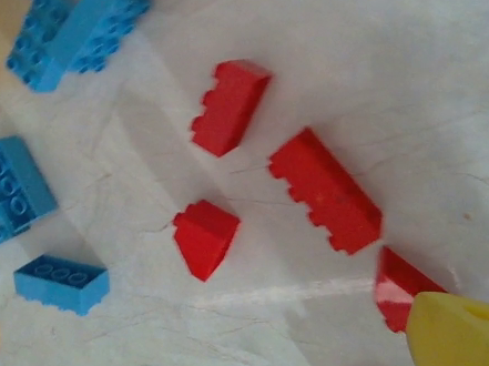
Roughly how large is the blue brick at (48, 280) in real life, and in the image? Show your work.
Physical size ~ 6.8 cm
Edges: (15, 272), (104, 295)
Size in the image = sqrt((104 - 15)**2 + (295 - 272)**2) = 92 px
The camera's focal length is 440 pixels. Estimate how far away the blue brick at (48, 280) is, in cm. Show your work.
Depth = focal length * physical size / size in the image = 440 * 6.8 / 92 = 32.5 cm
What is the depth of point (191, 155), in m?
0.273
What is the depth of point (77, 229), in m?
0.326
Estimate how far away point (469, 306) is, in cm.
8.1
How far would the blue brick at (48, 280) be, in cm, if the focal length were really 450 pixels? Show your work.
Depth = focal length * physical size / size in the image = 450 * 6.8 / 92 = 33.3 cm
